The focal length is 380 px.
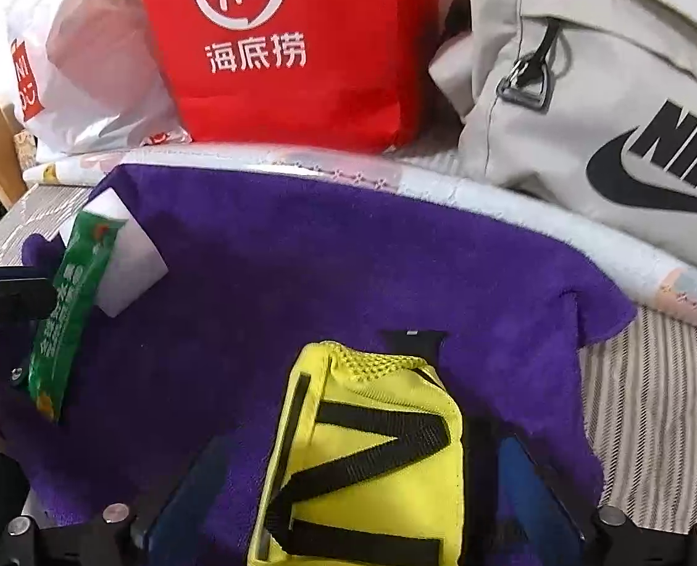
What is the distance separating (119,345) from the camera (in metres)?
0.192

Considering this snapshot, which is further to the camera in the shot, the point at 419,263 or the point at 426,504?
the point at 419,263

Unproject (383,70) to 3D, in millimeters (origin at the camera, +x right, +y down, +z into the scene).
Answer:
(22, -148, 234)

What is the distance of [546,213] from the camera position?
0.613 ft

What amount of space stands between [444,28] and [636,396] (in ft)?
0.967

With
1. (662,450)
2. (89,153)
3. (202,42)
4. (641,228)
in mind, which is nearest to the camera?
(662,450)

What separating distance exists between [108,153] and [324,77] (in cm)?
21.9

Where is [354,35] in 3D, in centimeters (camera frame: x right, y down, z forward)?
(0.2, -16.8, 21.7)

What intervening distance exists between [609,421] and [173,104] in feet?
1.479

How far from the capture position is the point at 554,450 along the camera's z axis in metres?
0.110

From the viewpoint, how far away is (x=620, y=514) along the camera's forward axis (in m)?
0.057

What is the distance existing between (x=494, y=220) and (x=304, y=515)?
0.161 metres

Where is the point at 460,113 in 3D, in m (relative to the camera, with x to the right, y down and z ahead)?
(0.079, -0.125, 0.249)

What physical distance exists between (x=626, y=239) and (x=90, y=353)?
32.2 cm

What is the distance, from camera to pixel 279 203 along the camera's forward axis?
22.3cm

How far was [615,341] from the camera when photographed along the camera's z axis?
174mm

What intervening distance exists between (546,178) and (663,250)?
0.086 metres

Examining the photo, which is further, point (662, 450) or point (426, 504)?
point (662, 450)

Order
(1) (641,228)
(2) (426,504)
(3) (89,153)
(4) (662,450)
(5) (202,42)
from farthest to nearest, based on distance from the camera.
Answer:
(3) (89,153) > (5) (202,42) > (1) (641,228) > (4) (662,450) > (2) (426,504)

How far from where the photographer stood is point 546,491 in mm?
71

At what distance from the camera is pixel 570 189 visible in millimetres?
192

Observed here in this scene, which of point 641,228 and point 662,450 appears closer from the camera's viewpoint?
point 662,450

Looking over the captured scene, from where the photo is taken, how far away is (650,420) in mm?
142
